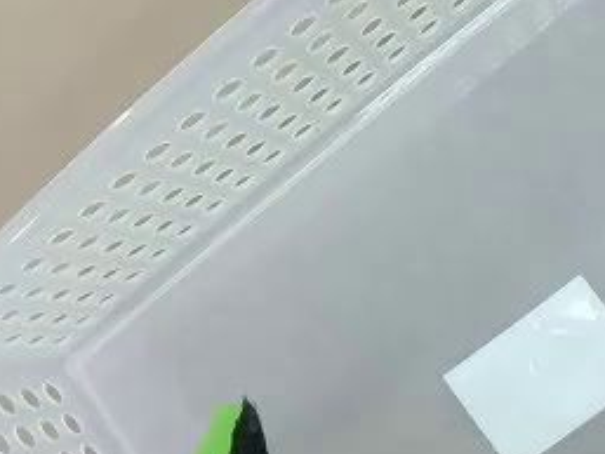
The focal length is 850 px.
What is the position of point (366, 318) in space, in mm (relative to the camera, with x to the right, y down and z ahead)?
(19, 28, 256)

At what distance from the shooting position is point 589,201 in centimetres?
23.4

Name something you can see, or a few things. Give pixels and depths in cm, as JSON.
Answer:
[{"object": "white sticker", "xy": [544, 379], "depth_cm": 23.7}]

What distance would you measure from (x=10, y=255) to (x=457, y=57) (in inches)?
5.54

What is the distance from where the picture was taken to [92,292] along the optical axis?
26.0cm

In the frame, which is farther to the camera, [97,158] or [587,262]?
[587,262]

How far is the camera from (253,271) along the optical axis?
0.270 metres

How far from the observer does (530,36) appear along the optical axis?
0.242m

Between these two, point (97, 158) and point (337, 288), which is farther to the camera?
point (337, 288)

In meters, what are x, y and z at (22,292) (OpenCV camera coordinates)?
(-0.081, 0.020, 0.236)

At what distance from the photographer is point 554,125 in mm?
239

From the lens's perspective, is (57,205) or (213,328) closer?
(57,205)

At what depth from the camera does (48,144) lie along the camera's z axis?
0.298 meters

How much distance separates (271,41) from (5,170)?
14.6 cm

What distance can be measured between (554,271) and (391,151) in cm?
6.0

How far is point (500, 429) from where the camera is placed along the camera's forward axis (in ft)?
0.791

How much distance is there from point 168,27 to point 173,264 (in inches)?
3.13

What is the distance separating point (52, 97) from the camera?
298mm
